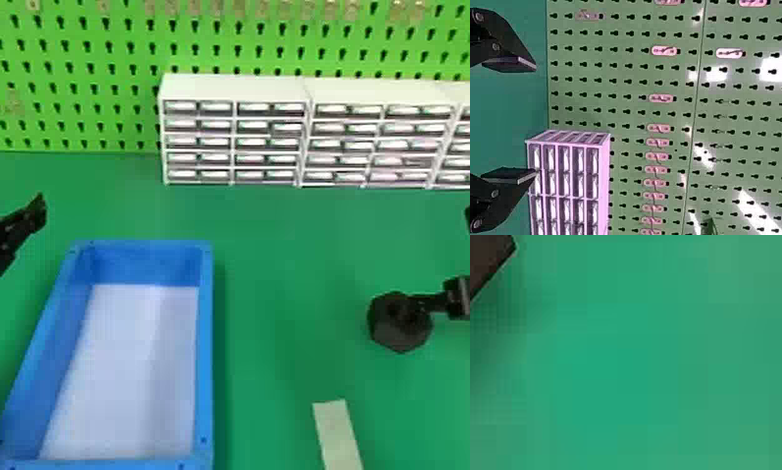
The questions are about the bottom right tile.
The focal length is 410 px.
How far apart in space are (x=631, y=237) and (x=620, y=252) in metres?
0.01

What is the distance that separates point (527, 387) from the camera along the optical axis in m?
0.24

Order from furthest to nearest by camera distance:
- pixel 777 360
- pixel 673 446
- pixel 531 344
pixel 777 360, pixel 673 446, pixel 531 344

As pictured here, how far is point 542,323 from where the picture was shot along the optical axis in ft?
0.80

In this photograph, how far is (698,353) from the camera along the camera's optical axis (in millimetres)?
298

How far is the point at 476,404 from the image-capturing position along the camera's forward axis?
22.4 centimetres

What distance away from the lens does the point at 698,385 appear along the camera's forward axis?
0.30 metres

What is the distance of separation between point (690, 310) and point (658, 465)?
0.11 meters

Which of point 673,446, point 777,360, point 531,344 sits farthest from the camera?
point 777,360

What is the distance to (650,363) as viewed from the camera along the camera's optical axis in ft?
0.91

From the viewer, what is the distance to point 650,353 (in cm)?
27.9

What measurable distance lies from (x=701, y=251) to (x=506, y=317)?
15.4cm

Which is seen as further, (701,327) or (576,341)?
(701,327)

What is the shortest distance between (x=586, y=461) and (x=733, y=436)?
0.12 m

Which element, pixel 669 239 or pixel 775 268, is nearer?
pixel 669 239

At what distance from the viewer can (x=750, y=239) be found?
0.33m

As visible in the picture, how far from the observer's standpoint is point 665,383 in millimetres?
283

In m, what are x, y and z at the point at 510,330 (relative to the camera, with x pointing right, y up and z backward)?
(-0.068, 0.013, -0.235)

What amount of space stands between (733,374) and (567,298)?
0.14 metres

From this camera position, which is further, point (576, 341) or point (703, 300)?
point (703, 300)

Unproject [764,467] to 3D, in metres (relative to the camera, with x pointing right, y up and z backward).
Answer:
(0.105, -0.088, -0.320)

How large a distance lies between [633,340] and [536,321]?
6.7 centimetres

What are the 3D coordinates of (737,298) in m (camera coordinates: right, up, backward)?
(0.085, 0.041, -0.319)
